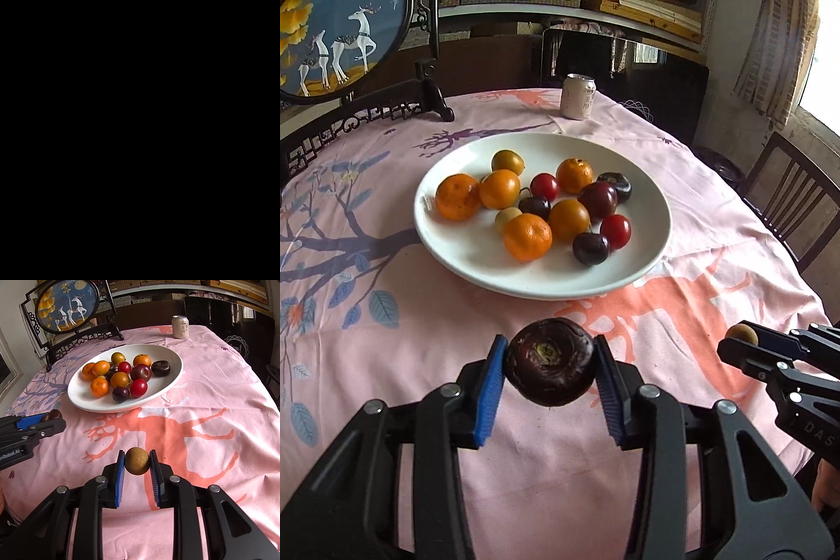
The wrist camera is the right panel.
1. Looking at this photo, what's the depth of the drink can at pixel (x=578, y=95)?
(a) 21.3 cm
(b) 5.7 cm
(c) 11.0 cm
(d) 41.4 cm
d
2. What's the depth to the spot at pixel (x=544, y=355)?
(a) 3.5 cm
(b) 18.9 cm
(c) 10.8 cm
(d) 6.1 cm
c
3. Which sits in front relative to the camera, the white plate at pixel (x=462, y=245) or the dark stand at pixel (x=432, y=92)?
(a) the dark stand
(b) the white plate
b
